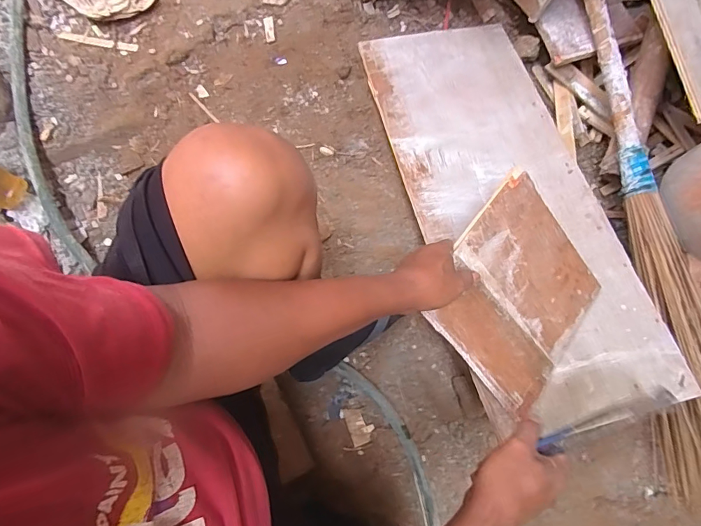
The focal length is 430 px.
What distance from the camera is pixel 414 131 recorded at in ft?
2.634

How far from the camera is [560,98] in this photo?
2.852 ft

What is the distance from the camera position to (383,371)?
0.787 m

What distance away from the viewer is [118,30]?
0.956 m

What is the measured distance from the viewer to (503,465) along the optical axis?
0.407m

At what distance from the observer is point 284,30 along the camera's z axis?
937 millimetres

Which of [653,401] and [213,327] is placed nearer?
[213,327]

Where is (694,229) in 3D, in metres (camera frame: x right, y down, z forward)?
(0.578, -0.055, 0.699)

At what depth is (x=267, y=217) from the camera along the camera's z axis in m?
0.359

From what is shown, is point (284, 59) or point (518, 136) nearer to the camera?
point (518, 136)

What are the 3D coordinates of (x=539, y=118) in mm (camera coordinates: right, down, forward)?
(367, -280, 819)

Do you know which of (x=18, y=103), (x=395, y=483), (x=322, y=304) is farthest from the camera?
(x=18, y=103)

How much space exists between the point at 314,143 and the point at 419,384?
1.706ft

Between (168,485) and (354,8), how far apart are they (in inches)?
38.57

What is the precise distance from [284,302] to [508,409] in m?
0.372

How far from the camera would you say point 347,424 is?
2.544 ft

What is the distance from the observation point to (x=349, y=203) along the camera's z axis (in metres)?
0.849

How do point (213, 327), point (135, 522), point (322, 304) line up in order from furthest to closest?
1. point (322, 304)
2. point (213, 327)
3. point (135, 522)

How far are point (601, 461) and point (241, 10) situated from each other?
3.727ft

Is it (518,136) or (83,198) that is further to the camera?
(83,198)

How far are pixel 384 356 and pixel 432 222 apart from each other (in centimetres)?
26.4

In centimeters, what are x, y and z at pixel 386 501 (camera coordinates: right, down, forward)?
(6.3, 41.7, 74.4)

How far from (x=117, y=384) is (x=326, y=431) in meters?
0.572
